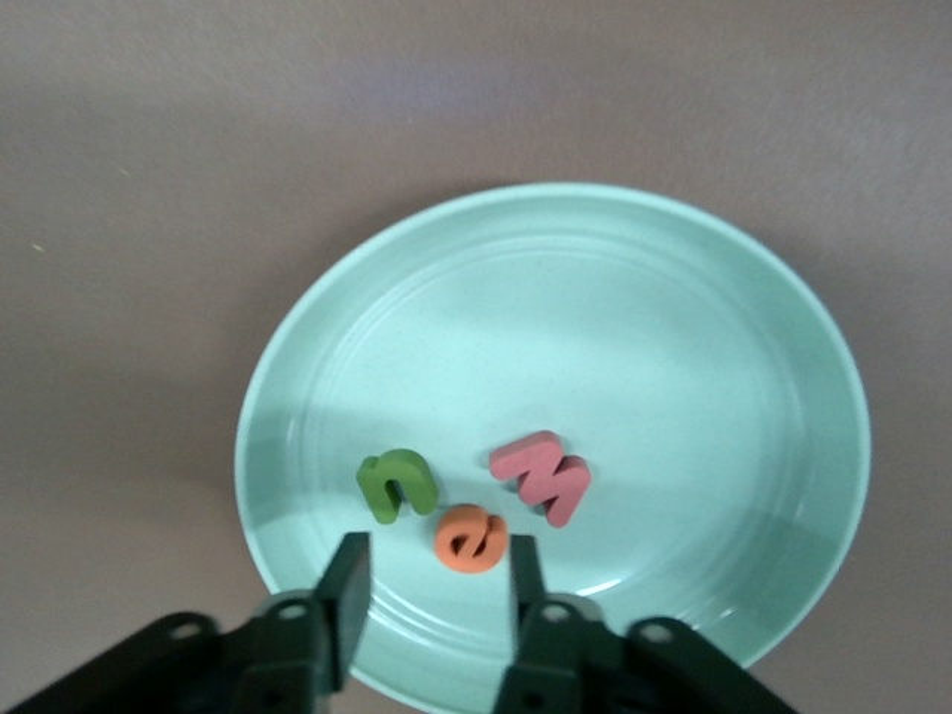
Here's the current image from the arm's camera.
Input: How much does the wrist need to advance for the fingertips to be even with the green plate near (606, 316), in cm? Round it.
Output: approximately 3 cm
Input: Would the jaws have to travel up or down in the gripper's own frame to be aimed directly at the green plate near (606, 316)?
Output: up
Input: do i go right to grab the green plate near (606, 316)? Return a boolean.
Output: true
